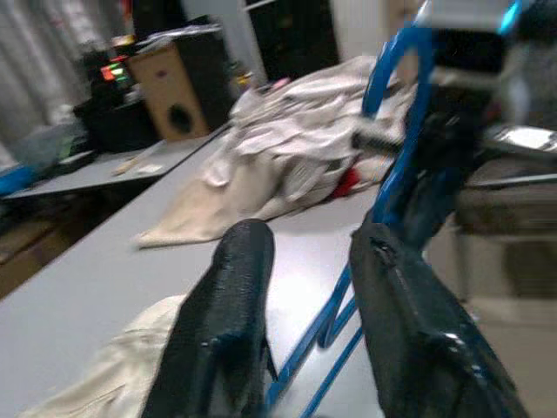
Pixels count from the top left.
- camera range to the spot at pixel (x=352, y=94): 66.5 cm
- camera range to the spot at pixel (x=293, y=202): 60.5 cm
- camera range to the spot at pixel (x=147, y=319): 36.5 cm
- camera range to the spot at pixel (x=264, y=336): 6.5 cm
